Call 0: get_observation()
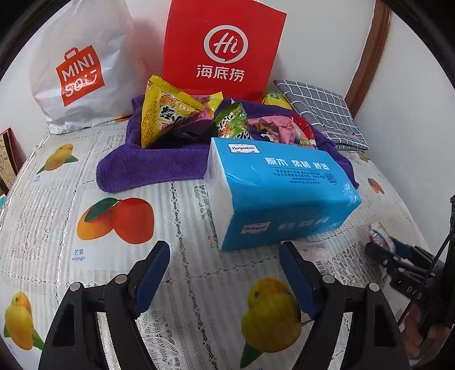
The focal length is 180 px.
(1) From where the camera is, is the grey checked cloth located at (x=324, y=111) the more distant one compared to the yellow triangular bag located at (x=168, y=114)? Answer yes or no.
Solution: Yes
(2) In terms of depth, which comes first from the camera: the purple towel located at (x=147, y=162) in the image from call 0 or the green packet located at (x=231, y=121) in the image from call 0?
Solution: The purple towel
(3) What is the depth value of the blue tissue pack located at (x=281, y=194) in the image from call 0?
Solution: 122 millimetres
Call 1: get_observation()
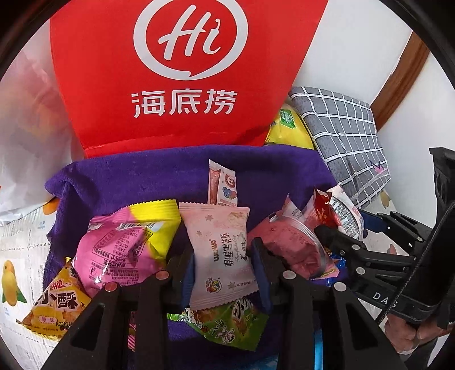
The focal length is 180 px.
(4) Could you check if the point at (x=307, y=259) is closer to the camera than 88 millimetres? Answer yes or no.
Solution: No
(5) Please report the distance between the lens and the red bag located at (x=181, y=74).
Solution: 112 millimetres
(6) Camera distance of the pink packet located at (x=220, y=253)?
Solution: 103 millimetres
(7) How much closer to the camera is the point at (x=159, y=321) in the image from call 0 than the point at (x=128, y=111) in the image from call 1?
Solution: 28 millimetres
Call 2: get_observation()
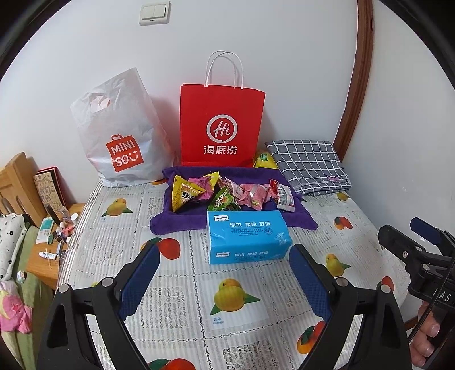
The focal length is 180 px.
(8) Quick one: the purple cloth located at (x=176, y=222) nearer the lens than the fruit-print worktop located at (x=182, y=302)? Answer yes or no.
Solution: No
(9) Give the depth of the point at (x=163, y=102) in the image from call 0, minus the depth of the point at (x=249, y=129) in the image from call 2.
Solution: -310 millimetres
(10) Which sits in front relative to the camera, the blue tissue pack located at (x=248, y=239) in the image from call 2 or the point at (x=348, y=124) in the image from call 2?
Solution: The blue tissue pack located at (x=248, y=239) in the image from call 2
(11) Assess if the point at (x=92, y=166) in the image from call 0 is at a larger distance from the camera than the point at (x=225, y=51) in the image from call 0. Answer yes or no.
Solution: No
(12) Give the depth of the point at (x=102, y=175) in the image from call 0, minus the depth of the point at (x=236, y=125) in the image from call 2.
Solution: -306 millimetres
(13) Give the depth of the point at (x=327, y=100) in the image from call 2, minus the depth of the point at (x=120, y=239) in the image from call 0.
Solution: 416 millimetres
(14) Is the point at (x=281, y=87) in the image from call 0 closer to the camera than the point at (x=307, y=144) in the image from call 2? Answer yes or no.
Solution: Yes
